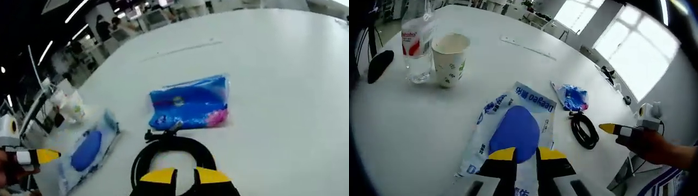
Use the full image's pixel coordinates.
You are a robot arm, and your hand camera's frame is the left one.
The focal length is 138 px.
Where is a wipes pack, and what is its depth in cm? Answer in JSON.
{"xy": [87, 148], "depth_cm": 22.3}
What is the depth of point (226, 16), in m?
0.638
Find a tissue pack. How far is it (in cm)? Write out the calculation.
Position in the image: (188, 102)
Edges: (152, 106), (228, 100)
Size in the image = sqrt((228 - 152)^2 + (106 - 100)^2) = 76 px
True size: about 12.7 cm
Distance from the camera = focal length * true size / size in the image = 138 * 12.7 / 76 = 23.1 cm
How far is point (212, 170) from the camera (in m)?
0.097
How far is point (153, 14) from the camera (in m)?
2.277
